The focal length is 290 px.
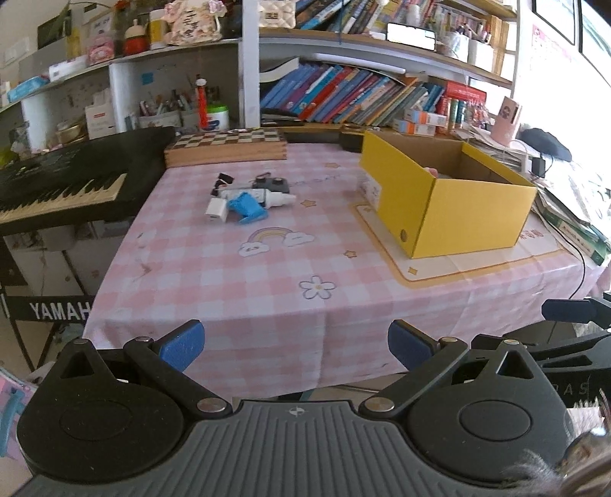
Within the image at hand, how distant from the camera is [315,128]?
2.499 ft

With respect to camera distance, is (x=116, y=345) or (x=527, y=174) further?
(x=527, y=174)

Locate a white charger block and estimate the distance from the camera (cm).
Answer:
(216, 211), 39.2 cm

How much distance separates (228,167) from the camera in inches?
23.28

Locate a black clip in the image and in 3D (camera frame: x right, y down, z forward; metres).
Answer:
(225, 179), at (-0.117, -0.125, 0.458)

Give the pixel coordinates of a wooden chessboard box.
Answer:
(226,146)

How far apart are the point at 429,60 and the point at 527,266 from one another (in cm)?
72.9

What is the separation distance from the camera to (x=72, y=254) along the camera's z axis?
2.939ft

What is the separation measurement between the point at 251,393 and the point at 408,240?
308 millimetres

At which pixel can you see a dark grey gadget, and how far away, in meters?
(271, 184), 0.443 meters

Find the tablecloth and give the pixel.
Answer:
[267,268]

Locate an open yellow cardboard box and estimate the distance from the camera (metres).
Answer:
(445, 198), 0.303 metres

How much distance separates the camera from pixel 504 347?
0.249ft

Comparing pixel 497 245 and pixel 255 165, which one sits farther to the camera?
pixel 255 165

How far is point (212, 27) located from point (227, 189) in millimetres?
469

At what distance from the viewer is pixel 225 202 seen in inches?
15.81

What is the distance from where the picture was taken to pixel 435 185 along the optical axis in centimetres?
28.9

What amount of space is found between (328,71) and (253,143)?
0.36 meters

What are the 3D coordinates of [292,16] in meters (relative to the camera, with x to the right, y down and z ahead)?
(-0.007, -0.614, 0.549)

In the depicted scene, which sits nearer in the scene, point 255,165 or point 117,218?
point 117,218

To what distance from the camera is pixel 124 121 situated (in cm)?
70.6

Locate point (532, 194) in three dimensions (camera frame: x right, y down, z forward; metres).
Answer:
(0.372, -0.094, 0.324)

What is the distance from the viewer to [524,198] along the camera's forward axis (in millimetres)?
327
